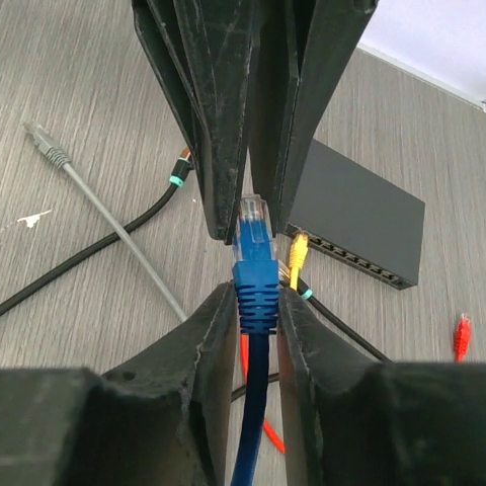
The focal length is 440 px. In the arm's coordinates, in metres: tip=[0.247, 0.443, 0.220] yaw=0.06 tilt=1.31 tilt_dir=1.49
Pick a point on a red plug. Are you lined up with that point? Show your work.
Red plug: pixel (463, 329)
Going straight down, the gripper lands at: (252, 293)
Gap right in the picture: about 0.340 m
Gap up in the picture: about 0.053 m (measured in the arm's xy plane; from this camera angle, the point appears below the landing spot)
Picture right, in the arm's axes = (cos(yaw), sin(yaw)) = (cos(0.06), sin(0.06)) = (0.998, 0.060)
Picture up, in the arm's axes = (-sin(yaw), cos(yaw)) = (-0.060, 0.998)
Move = gap right * picture right + gap up * picture up = 0.340 * (0.998, 0.060) + 0.053 * (-0.060, 0.998) = (0.336, 0.073) m
New position = tip + move = (0.247, 0.443) + (0.336, 0.073) = (0.583, 0.516) m
Distance to move = sqrt(0.336^2 + 0.073^2) = 0.344 m
Lined up (within 0.02 m)? 0.344 >= 0.02, so no
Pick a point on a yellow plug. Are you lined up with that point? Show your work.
Yellow plug: pixel (299, 243)
Going straight down, the gripper lands at: (252, 293)
Gap right in the picture: about 0.134 m
Gap up in the picture: about 0.109 m
Picture right, in the arm's axes = (cos(yaw), sin(yaw)) = (cos(0.06), sin(0.06)) = (0.998, 0.060)
Picture up, in the arm's axes = (-sin(yaw), cos(yaw)) = (-0.060, 0.998)
Move = gap right * picture right + gap up * picture up = 0.134 * (0.998, 0.060) + 0.109 * (-0.060, 0.998) = (0.127, 0.117) m
New position = tip + move = (0.247, 0.443) + (0.127, 0.117) = (0.374, 0.560) m
Distance to move = sqrt(0.127^2 + 0.117^2) = 0.173 m
Lined up (within 0.02 m)? 0.173 >= 0.02, so no
